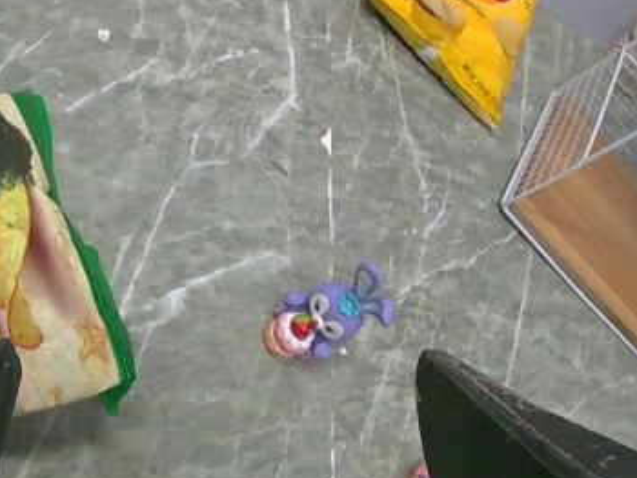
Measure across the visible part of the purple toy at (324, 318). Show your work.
Actual size ≈ 7.5 cm
Edge pixels: (266, 341), (380, 296)
Apparent size = √((380 − 266)² + (341 − 296)²) = 123 px
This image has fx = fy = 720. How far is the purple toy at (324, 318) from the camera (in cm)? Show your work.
Depth = focal length × actual size / apparent size = 720 × 7.5 / 123 = 43.9 cm
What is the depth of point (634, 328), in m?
0.626
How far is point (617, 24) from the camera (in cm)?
79.3
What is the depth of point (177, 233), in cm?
43.5
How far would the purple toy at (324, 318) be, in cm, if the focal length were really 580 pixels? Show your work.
Depth = focal length × actual size / apparent size = 580 × 7.5 / 123 = 35.4 cm
